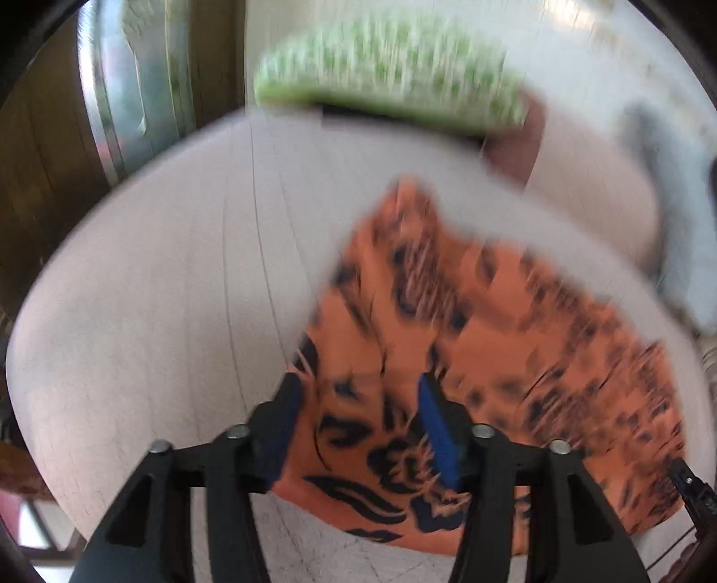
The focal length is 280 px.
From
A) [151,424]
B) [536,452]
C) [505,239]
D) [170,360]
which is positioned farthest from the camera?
[505,239]

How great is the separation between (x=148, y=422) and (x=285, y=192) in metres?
0.27

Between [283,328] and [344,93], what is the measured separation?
39.1 centimetres

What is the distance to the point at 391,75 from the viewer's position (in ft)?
0.99

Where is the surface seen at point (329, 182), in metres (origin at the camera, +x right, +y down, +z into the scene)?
(-0.035, -0.154, 0.314)

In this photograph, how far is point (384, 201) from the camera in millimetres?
236

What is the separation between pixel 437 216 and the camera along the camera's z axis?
0.24 metres

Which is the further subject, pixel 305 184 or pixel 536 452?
pixel 305 184

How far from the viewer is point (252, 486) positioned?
0.204 feet

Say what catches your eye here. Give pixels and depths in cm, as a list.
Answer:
- green-and-white patterned cushion (390,72): 29.9 cm
- pale quilted sofa seat (170,278): 19.7 cm

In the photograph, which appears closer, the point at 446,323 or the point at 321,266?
the point at 446,323

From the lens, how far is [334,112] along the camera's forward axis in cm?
39.3

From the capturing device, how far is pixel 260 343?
0.18 meters

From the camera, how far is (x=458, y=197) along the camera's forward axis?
0.34m

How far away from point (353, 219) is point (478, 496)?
0.869ft

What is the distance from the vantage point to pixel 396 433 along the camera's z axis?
131mm

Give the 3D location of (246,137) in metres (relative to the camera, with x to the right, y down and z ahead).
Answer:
(-0.190, -0.291, 0.378)

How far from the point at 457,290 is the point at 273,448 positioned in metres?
0.18
